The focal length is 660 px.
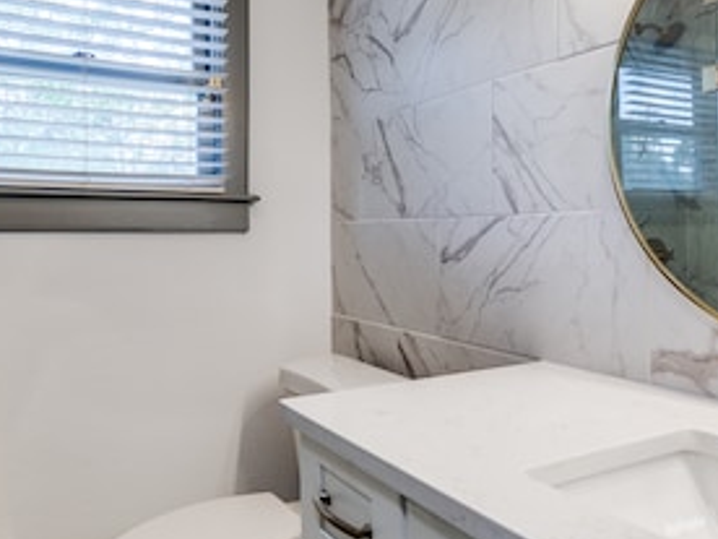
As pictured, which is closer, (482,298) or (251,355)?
(482,298)

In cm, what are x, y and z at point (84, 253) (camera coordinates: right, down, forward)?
(-73, -5, 181)

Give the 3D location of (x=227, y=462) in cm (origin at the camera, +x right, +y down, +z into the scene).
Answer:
(-38, 56, 201)

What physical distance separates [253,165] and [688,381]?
4.54 feet

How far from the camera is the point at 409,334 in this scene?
179 cm

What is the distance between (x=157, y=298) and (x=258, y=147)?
55 cm

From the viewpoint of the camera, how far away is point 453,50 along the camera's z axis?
5.17 ft

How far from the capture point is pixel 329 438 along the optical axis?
0.91 m

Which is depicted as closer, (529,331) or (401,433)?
(401,433)

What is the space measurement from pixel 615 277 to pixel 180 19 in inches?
55.4

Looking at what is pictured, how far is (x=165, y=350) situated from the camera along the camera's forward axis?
1.92 metres

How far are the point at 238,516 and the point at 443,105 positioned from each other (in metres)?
1.11

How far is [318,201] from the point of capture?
2140mm

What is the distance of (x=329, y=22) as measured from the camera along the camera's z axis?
2.13 meters

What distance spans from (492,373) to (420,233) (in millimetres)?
578

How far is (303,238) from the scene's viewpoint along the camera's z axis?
2119mm

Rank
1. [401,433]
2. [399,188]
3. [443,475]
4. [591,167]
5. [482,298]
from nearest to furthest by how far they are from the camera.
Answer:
[443,475] < [401,433] < [591,167] < [482,298] < [399,188]

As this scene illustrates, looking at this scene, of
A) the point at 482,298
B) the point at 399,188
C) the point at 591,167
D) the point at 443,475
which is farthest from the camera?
the point at 399,188

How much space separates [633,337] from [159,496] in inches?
54.4

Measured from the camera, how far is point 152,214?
73.6 inches

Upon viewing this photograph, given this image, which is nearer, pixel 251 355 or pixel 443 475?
pixel 443 475

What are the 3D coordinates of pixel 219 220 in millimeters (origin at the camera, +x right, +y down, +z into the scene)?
(-403, -150, 1961)

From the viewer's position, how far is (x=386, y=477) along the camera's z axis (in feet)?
2.58
